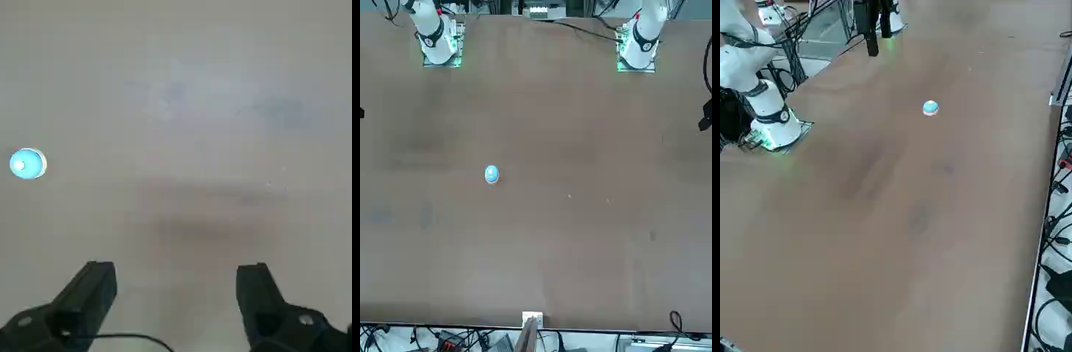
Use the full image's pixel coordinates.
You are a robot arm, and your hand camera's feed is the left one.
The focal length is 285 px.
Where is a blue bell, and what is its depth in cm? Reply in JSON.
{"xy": [27, 164], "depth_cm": 55.1}
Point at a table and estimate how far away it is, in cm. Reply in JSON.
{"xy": [253, 109], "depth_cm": 55.9}
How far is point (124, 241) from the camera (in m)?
0.611
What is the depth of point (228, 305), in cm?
63.6
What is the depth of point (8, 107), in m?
0.563
